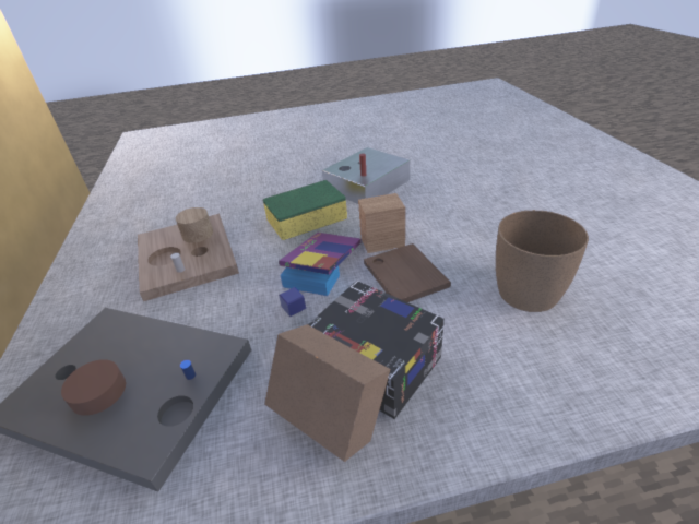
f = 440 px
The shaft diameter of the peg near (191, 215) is 1.7 inches.
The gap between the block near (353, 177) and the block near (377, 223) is 3.1 inches.
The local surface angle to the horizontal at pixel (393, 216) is 90°.
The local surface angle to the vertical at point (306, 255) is 75°.
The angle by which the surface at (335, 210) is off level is 89°.
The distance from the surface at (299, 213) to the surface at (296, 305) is 6.6 inches.
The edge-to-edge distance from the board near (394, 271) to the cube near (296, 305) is 3.8 inches.
